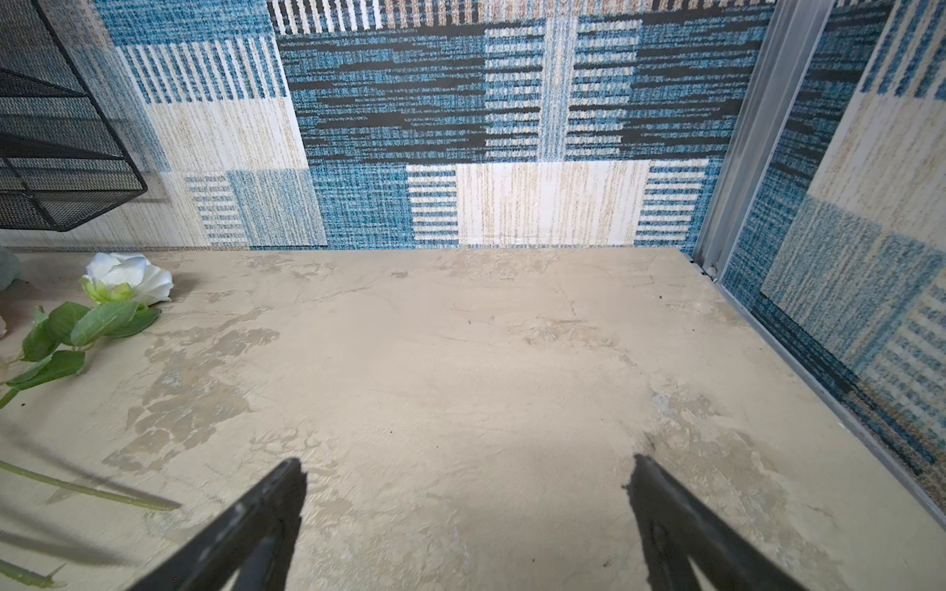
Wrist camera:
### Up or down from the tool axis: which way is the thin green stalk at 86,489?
Down

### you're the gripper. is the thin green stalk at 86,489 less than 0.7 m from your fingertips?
Yes

